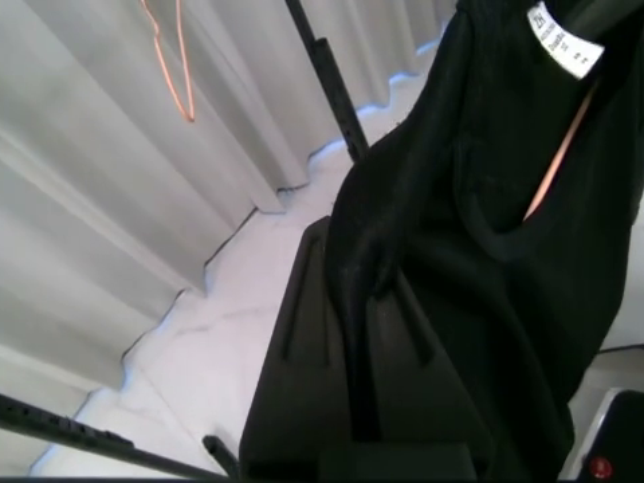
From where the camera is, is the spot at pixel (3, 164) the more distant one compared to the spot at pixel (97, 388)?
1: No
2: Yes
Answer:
1
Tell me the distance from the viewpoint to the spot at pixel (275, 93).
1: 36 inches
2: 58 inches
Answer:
2
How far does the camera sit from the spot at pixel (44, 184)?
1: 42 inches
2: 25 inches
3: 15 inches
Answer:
1
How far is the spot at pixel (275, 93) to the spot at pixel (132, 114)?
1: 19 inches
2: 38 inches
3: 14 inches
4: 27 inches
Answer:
1
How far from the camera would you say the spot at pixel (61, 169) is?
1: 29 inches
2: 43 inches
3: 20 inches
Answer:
2
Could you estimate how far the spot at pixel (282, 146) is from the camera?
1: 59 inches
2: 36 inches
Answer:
1
